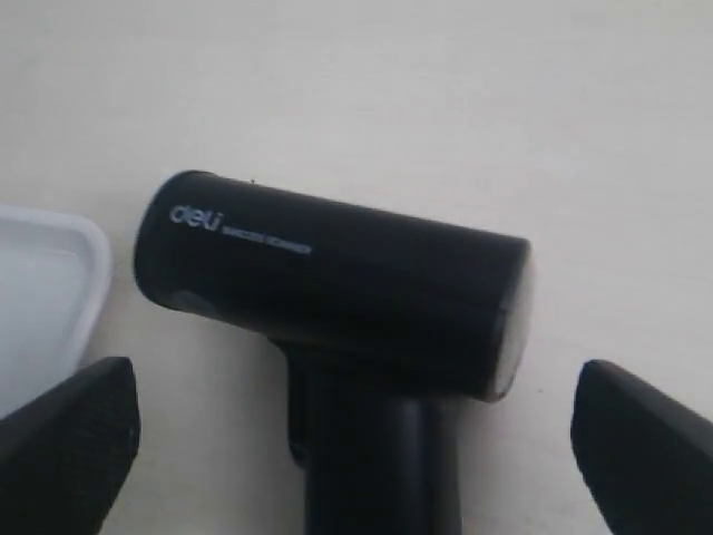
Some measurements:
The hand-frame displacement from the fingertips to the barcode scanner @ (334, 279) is 0.004 meters to the left, 0.017 meters up and 0.023 meters forward.
